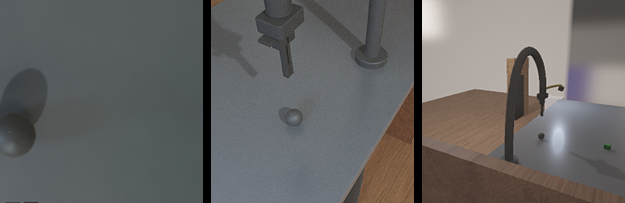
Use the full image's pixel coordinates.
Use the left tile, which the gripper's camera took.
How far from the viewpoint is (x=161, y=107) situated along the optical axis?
342 mm

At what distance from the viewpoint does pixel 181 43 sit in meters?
0.332

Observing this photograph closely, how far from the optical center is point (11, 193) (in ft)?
1.057

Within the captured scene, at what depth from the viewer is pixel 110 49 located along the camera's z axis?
0.315 meters

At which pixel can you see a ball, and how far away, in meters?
[13, 135], 0.269 meters

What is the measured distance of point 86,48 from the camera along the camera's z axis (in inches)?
12.17

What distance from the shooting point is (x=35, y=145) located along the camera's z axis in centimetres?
31.7

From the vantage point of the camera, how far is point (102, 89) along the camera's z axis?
32.2 cm

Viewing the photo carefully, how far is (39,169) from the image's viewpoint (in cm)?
32.4

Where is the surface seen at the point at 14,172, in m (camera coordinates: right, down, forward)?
(-0.083, 0.069, 0.318)
